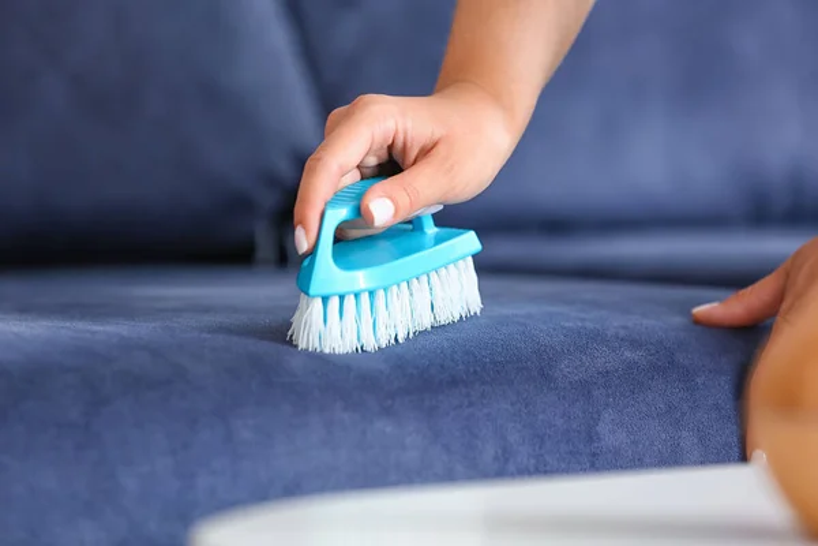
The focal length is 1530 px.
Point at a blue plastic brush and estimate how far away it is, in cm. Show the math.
Position in the image: (382, 281)
Edge pixels: (299, 303), (481, 249)
Apparent size = √((481 - 299)² + (303 - 249)²) = 190 px
Actual size ≈ 12.0 cm
Distance = focal length · actual size / apparent size = 1530 · 12.0 / 190 = 96.6 cm
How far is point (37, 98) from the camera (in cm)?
140.3
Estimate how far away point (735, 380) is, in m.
0.999
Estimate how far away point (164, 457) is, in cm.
83.3
